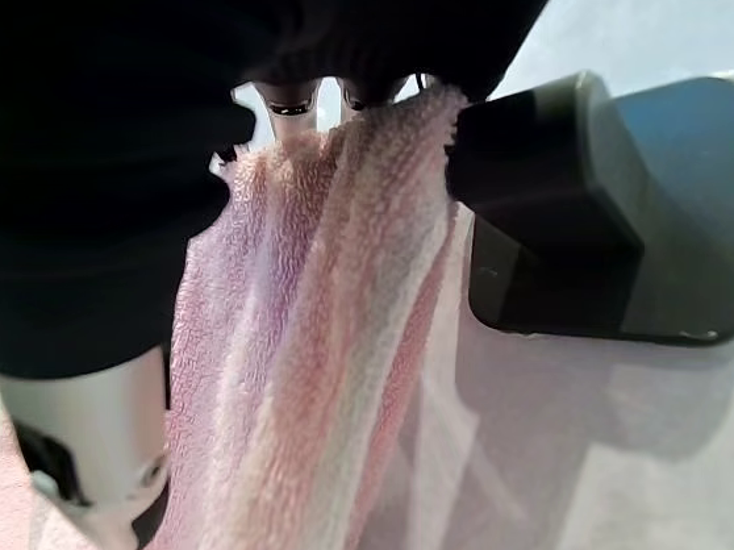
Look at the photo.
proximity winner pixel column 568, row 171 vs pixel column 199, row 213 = pixel column 199, row 213
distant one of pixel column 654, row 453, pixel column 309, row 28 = pixel column 654, row 453
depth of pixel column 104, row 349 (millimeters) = 58
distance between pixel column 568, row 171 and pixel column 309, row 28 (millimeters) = 73
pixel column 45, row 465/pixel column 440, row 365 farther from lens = pixel column 440, row 365
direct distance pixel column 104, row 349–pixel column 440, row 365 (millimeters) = 169
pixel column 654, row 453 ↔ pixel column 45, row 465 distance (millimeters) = 175
